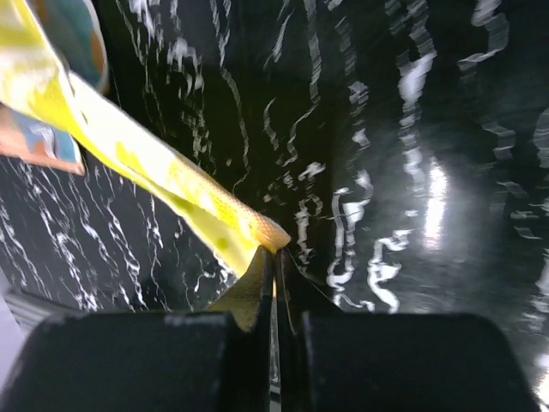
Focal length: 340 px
Operator: How far is pixel (116, 76) from where the picture was taken (inches)?
Robot: 12.8
Operator: How far is pixel (409, 63) from where the picture was taken (inches)?
Robot: 8.6
Operator: How far is pixel (505, 136) from where the picture was taken (inches)?
Robot: 8.4
Operator: How far is pixel (93, 29) from where the picture was taken (inches)?
Robot: 12.2
